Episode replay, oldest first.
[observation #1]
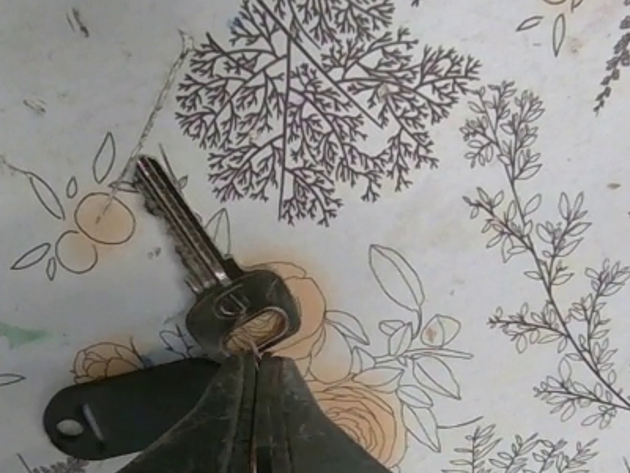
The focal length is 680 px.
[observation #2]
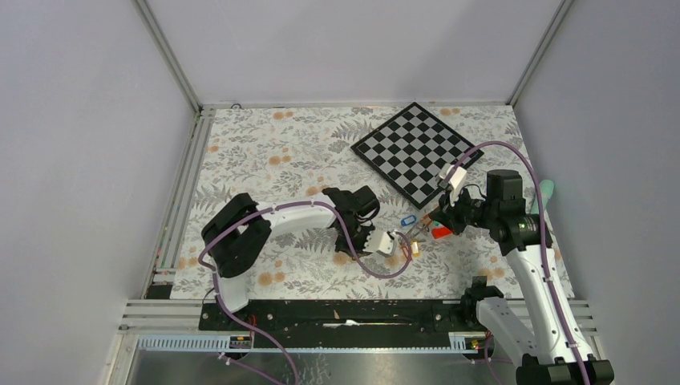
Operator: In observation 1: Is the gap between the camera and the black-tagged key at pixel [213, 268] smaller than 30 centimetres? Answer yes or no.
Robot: Yes
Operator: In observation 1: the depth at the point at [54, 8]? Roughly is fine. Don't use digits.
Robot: Thirteen centimetres
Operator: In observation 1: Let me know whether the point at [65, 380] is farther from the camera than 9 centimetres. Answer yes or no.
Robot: Yes
